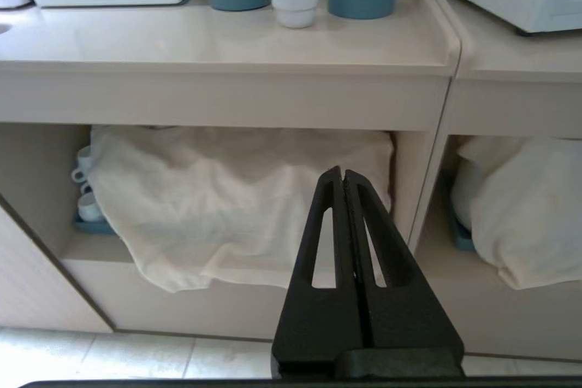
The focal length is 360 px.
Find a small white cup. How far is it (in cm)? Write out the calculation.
Pixel: (89, 209)
Edge pixels: (82, 196), (94, 221)
Size in the image = sqrt((94 - 82)^2 + (221 - 196)^2) = 28 px
Actual size ≈ 6.9 cm
Distance = focal length * actual size / size in the image = 360 * 6.9 / 28 = 88.7 cm
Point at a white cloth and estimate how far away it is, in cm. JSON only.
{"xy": [203, 189], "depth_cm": 77.2}
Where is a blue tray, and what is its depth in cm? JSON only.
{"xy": [461, 233], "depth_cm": 83.4}
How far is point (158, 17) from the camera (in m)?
0.61
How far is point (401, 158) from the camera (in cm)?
71.8
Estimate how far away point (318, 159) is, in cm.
75.5
